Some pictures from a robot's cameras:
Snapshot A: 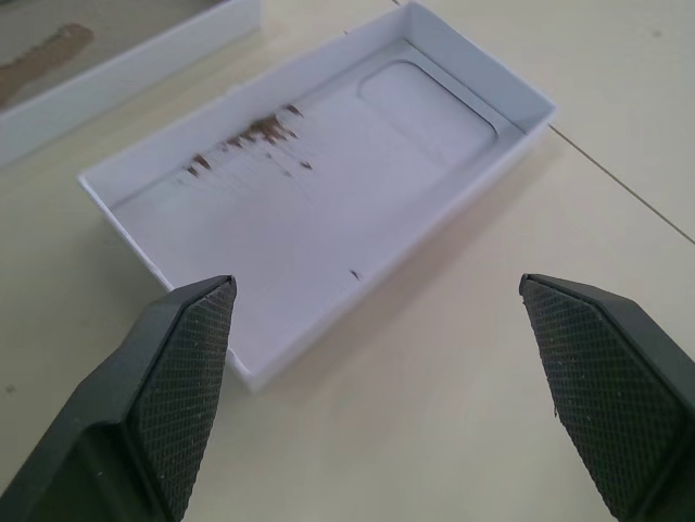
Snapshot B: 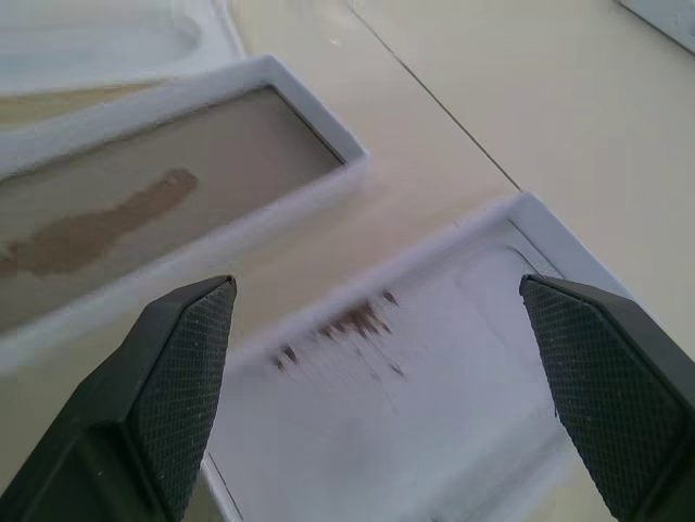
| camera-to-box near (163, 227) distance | 8.3 in |
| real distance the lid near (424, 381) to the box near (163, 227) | 5.7 in |
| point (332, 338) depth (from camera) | 7.9 in |
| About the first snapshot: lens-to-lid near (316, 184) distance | 10.8 in |
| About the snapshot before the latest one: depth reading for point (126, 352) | 2.5 in |
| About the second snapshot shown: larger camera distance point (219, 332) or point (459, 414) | Point (459, 414) |
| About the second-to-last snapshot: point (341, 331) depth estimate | 8.9 in |
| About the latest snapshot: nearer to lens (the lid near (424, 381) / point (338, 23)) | The lid near (424, 381) |
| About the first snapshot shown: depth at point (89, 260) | 9.0 in |
